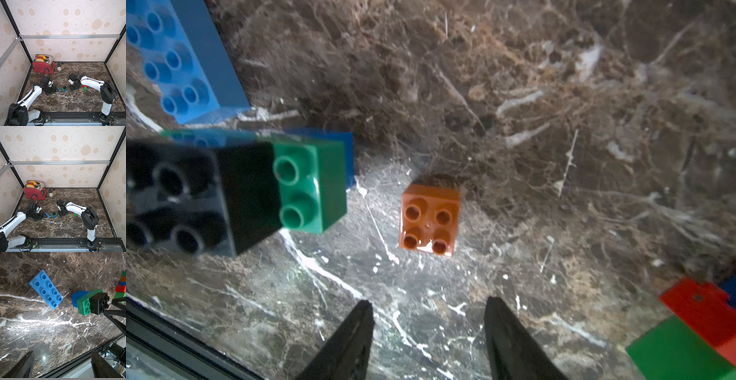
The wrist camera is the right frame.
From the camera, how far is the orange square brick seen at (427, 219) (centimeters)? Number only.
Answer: 11.7
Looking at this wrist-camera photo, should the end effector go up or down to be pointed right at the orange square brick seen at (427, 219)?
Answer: up
